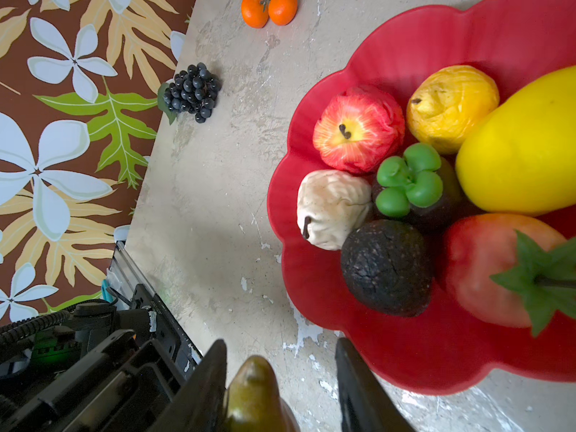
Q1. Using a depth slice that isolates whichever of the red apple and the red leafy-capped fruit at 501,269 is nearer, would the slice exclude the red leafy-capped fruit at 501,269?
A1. No.

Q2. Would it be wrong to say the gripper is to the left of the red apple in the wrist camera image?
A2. No.

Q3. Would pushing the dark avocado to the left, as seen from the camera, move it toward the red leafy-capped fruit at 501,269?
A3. No.

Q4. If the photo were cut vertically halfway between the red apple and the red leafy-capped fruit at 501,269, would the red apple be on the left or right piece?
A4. Left.

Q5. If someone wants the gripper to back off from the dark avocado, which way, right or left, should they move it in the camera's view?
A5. Left.

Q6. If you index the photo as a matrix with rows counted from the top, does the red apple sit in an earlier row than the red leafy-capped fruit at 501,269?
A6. Yes.

